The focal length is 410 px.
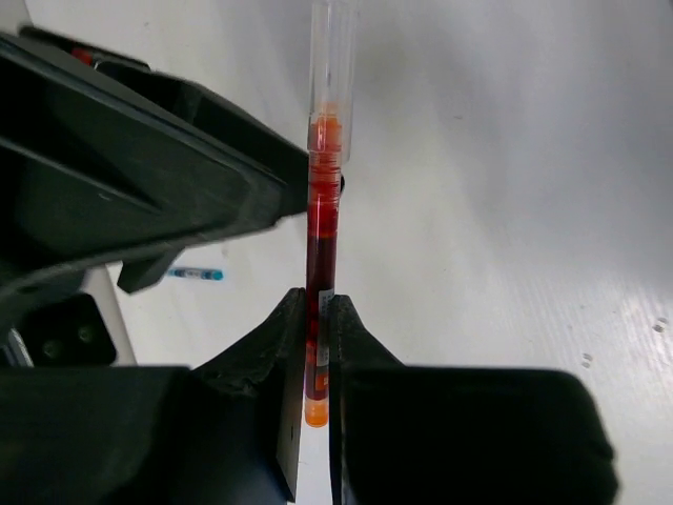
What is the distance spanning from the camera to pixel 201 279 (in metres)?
0.473

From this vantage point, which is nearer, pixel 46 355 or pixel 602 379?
pixel 46 355

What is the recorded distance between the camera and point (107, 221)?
0.374ft

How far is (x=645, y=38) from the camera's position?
19.6 cm

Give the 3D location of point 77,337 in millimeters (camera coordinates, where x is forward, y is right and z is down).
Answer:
(199, -126, 39)

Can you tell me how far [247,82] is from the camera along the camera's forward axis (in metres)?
0.366

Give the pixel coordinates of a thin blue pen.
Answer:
(197, 274)

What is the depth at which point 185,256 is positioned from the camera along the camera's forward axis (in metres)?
0.485

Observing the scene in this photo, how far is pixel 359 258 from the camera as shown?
1.073 feet

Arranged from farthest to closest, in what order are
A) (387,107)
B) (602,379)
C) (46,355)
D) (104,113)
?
1. (387,107)
2. (602,379)
3. (46,355)
4. (104,113)

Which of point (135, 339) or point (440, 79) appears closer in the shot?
point (440, 79)

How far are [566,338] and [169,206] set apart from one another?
234 mm

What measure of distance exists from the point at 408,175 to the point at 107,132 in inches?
8.40

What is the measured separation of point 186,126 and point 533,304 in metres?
0.225

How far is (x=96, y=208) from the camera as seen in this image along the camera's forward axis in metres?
0.114

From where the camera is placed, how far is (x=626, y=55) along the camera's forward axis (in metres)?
0.202

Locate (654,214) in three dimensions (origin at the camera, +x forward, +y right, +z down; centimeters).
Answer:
(20.7, 16.1, -2.1)

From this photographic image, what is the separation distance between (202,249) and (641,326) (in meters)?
0.398
